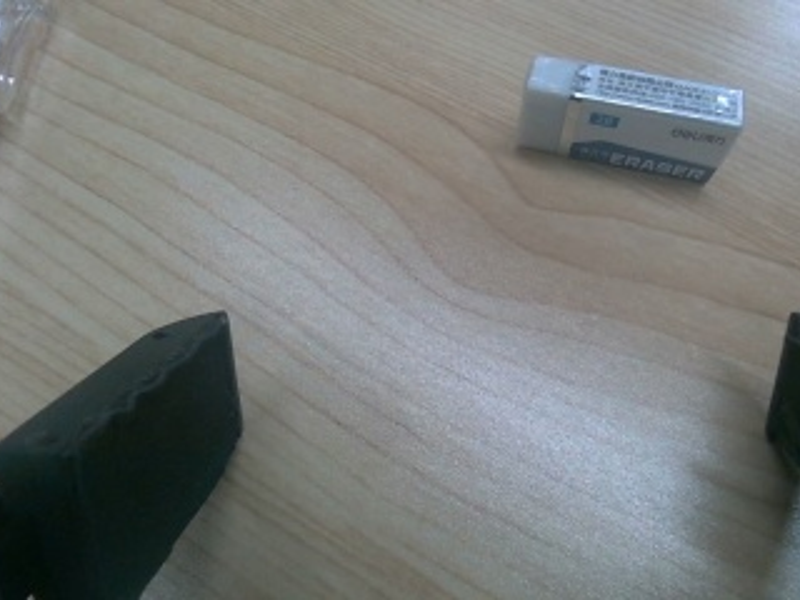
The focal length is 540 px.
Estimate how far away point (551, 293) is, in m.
0.108
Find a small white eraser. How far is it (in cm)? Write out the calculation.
Position in the image: (633, 121)
Opposite edges: (522, 98), (736, 140)
Span in the image = √((736 − 522)² + (140 − 98)²) = 218 px
Physical span ≈ 4.3 cm
Distance = focal length × physical span / span in the image = 540 × 4.3 / 218 = 10.7 cm
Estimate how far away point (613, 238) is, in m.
0.114
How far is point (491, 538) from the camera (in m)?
0.089
